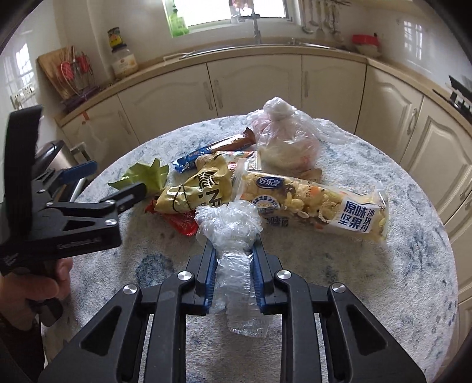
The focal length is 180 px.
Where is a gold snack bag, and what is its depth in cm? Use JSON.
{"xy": [210, 186], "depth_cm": 15.2}
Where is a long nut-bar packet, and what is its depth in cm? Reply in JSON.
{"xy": [241, 141], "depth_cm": 21.6}
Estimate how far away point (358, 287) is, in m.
0.099
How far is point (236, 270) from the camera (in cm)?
9.2
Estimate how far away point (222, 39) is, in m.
0.847
